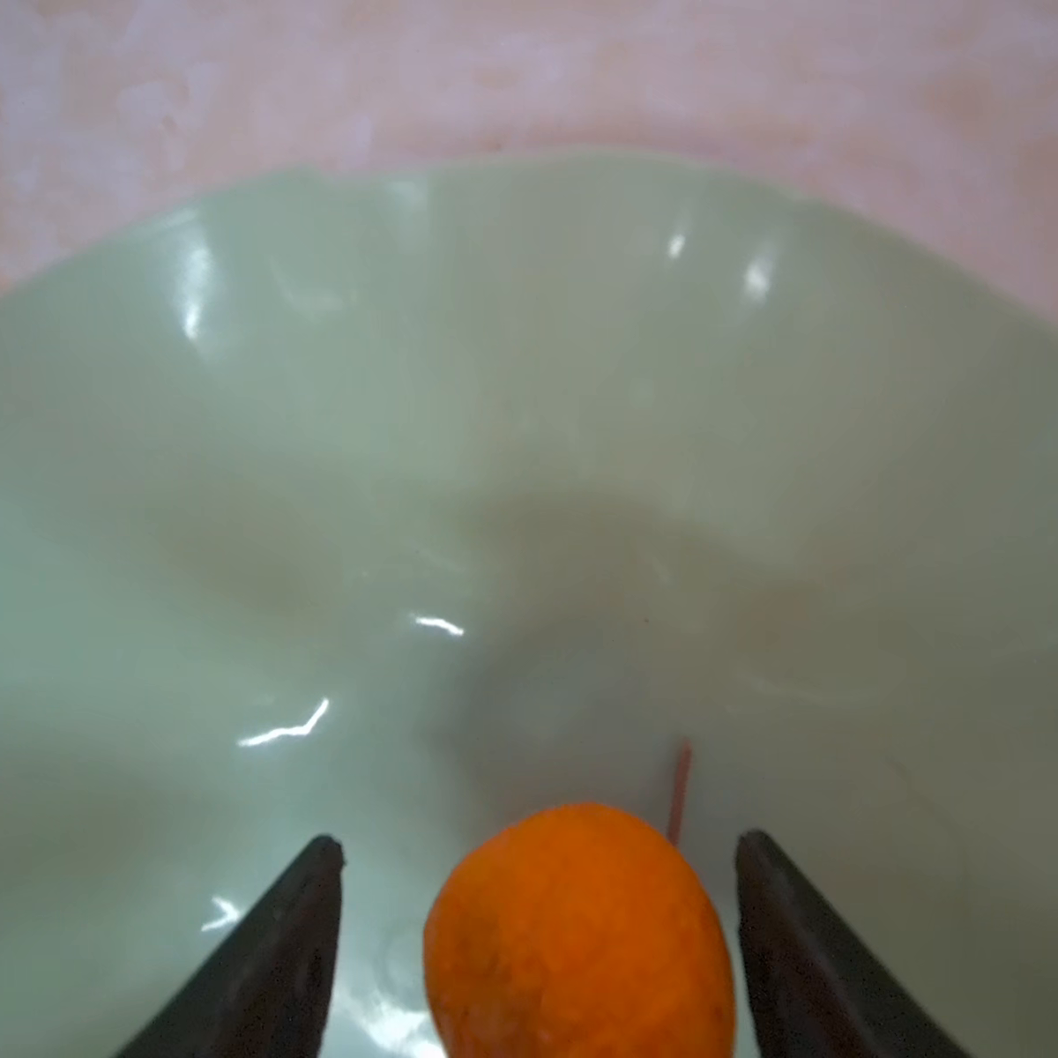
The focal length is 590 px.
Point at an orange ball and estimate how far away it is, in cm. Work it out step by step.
Position in the image: (571, 938)
Edges: (425, 931), (721, 931)
Size in the image = 721 − 425 = 296 px
Real size ≈ 4.3 cm
Distance from the camera = focal length × real size ÷ size in the image = 590 × 4.3 ÷ 296 = 8.6 cm
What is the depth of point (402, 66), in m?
0.146
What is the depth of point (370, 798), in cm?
12.3
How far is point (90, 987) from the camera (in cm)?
10.8
